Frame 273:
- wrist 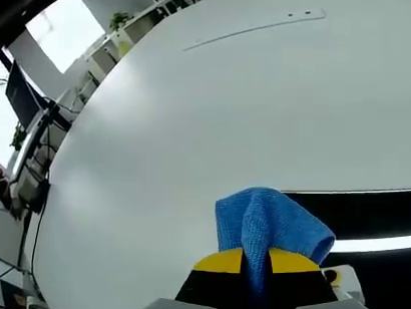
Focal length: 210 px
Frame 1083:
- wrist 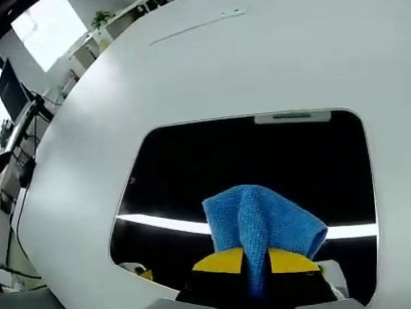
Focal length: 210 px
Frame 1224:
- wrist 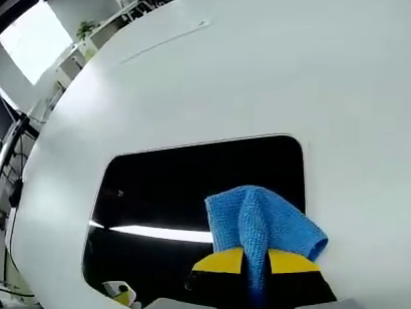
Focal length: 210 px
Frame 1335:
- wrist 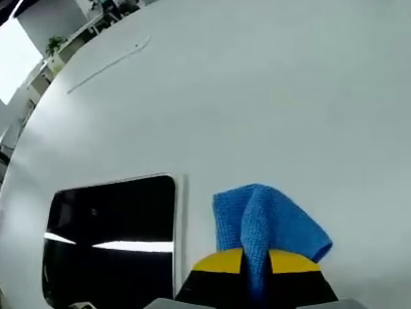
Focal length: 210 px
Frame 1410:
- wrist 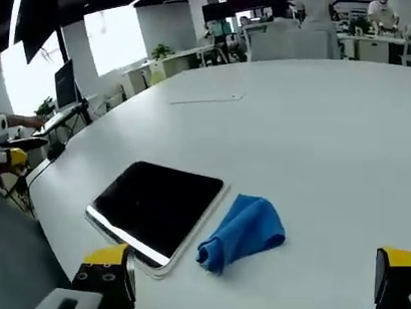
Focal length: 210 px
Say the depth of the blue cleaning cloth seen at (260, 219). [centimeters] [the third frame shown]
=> 11.0 cm.
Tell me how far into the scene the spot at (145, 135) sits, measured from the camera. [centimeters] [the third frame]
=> 25.1 cm.
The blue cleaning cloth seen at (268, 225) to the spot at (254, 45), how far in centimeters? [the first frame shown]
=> 27.6 cm.
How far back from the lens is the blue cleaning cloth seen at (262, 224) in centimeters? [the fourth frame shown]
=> 10.7 cm.
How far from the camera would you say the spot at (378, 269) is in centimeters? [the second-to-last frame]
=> 8.4 cm.
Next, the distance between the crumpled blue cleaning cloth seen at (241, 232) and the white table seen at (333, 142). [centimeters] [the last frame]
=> 23.1 cm.
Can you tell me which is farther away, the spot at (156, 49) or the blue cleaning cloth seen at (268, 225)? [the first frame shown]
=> The spot at (156, 49).
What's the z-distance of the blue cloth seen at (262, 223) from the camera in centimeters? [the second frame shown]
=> 10.9 cm.
